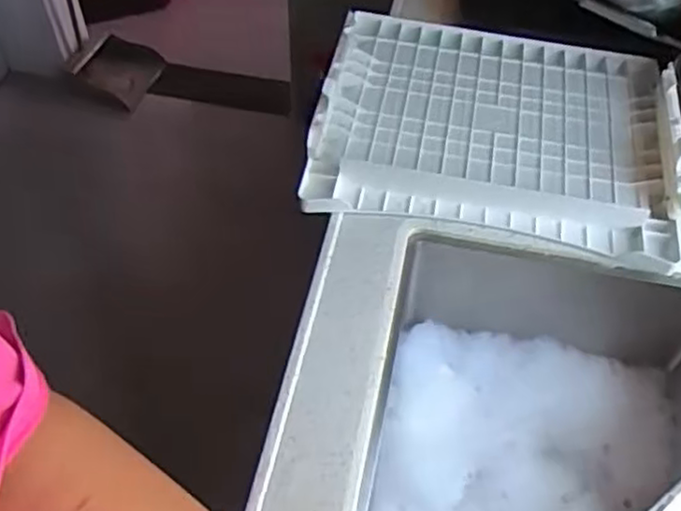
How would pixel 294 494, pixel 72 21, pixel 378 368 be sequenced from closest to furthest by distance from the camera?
pixel 294 494 → pixel 378 368 → pixel 72 21

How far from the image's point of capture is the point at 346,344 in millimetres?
714

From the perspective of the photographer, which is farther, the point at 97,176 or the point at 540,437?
the point at 97,176

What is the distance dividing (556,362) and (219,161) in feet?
4.83

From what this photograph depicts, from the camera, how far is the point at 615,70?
0.96 m

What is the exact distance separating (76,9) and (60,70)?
19.3 cm

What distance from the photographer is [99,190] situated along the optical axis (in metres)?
2.27

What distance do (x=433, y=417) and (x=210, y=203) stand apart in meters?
1.58

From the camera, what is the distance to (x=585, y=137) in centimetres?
87.7

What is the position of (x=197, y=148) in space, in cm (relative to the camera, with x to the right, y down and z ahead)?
(-42.5, -32.0, 212.2)

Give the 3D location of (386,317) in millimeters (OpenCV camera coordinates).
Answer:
(48, 64, 727)

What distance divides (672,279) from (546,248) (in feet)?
0.46

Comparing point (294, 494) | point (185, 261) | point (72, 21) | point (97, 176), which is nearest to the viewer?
point (294, 494)

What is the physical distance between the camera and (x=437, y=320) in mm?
920

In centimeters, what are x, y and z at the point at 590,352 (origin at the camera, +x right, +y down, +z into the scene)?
(32.3, 12.5, 89.8)

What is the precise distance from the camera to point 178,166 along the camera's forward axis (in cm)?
218.6

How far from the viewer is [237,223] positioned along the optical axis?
7.648ft

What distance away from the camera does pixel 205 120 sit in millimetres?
2071

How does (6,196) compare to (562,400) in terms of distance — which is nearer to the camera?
(562,400)

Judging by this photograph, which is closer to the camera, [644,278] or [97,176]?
[644,278]

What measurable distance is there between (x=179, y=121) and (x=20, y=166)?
0.52 meters

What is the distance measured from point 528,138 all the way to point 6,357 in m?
0.69

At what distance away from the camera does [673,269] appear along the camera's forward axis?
2.494 ft
